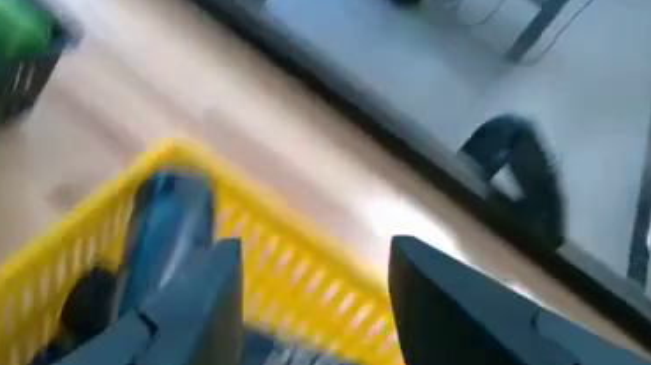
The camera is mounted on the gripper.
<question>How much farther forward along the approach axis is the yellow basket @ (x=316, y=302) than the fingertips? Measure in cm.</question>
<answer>Roughly 8.7 cm</answer>
